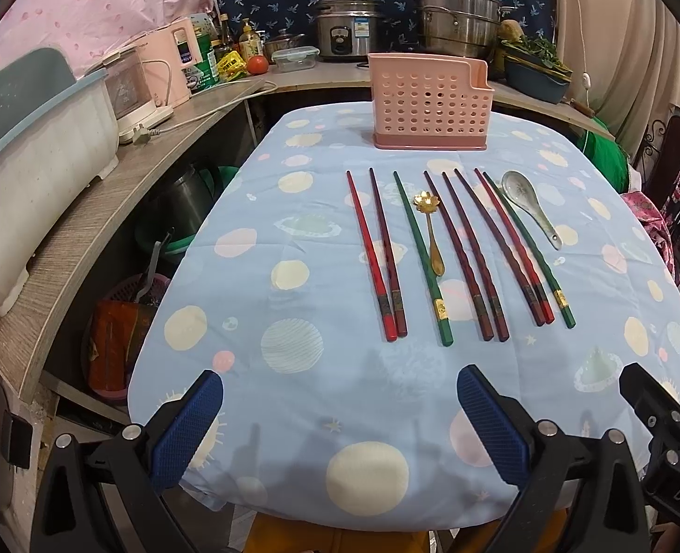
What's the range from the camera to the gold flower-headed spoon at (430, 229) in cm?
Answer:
Approx. 28.3 centimeters.
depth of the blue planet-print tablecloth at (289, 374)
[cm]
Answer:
Approx. 20.0 centimeters.
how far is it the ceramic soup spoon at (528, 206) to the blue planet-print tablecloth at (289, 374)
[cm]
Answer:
Approx. 33.1 centimeters.
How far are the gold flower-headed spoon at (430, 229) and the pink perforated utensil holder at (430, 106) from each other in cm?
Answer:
Approx. 20.5 centimeters.
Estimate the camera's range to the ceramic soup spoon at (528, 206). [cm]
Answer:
Approx. 29.6 centimeters.
